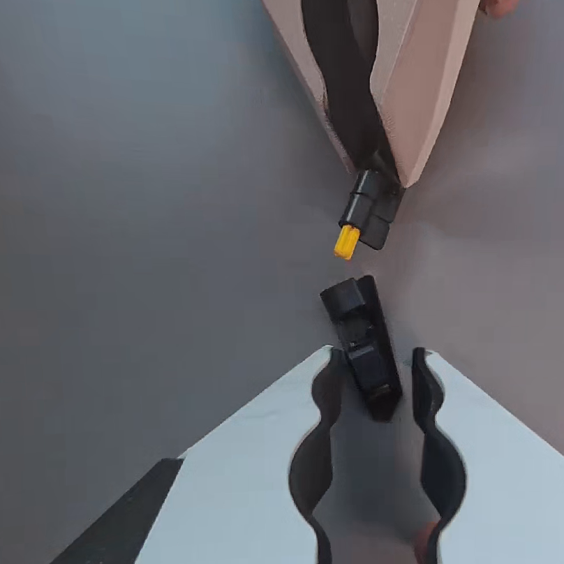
depth reading for the smooth grey desk at pixel <3, 172>: 18 centimeters.
range to the spot at <15, 54>: 19 centimeters.
camera range to the spot at <437, 459>: 10 centimeters.
measured depth of the spot at <377, 495>: 14 centimeters.
